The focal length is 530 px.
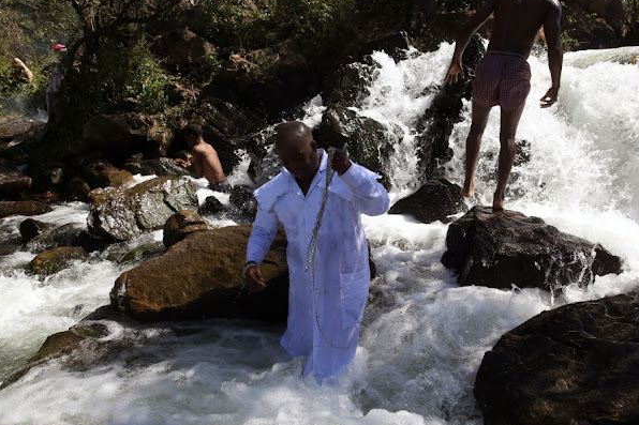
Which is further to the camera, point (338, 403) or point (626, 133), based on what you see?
point (626, 133)

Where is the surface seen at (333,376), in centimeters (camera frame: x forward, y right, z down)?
(314, 8, 96)

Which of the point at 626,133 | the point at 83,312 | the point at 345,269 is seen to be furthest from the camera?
the point at 626,133

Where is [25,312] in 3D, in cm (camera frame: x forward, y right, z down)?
(505, -281, 95)

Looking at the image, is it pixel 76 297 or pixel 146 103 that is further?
pixel 146 103

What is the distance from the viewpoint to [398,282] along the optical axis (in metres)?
4.94

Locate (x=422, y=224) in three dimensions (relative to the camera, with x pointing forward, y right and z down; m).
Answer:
(6.42, 1.24, 0.14)

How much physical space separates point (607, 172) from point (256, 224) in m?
6.18

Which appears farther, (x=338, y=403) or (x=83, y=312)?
(x=83, y=312)

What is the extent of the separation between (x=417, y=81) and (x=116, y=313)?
24.4ft

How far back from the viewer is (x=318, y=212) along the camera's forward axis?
285 centimetres

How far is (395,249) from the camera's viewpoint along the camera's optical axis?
575 cm

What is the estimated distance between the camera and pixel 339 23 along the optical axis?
1178 centimetres

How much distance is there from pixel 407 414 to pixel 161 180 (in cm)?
557

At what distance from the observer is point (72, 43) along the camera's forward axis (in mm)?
12150

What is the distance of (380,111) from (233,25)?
4.80m

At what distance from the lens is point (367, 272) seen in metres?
3.07

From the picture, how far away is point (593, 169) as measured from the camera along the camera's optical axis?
7543mm

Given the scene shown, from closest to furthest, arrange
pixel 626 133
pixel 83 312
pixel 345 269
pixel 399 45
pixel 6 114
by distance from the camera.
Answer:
pixel 345 269
pixel 83 312
pixel 626 133
pixel 399 45
pixel 6 114

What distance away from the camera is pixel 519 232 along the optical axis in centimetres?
461

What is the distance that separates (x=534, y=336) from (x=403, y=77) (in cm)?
786

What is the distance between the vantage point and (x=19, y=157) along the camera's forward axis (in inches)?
451

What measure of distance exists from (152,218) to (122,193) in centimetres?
64
